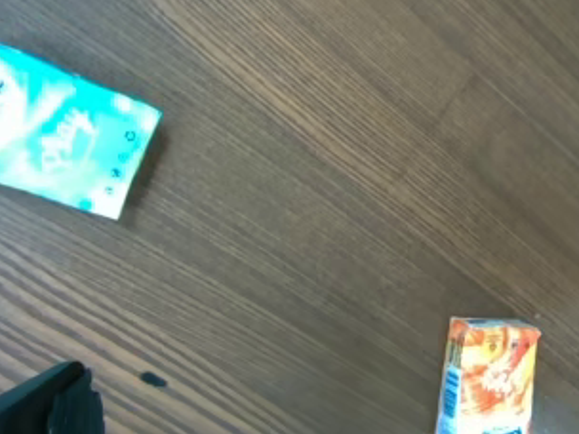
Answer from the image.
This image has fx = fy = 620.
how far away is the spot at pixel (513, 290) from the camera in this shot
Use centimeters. about 37.8 centimeters
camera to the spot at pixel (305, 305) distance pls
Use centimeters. about 34.2 centimeters
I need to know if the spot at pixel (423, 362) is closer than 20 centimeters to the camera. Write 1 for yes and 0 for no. 0
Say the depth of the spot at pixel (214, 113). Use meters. about 0.322 meters
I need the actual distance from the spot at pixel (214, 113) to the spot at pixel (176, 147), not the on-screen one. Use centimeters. about 2.5 centimeters
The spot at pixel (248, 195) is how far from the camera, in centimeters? about 32.9 centimeters
